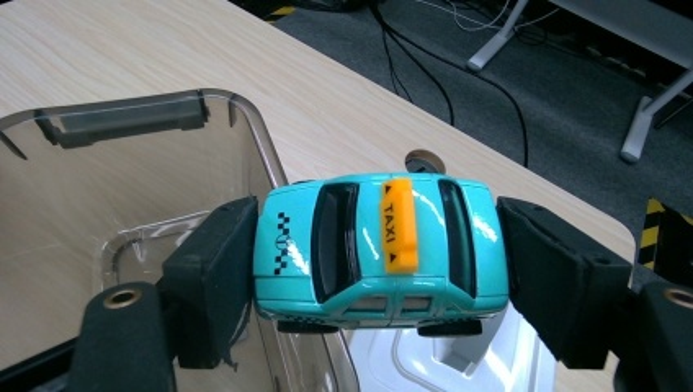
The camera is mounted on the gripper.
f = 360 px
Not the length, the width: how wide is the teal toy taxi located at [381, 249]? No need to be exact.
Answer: It measures about 0.04 meters.
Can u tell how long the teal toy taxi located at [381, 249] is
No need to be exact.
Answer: I'd say 0.06 meters.
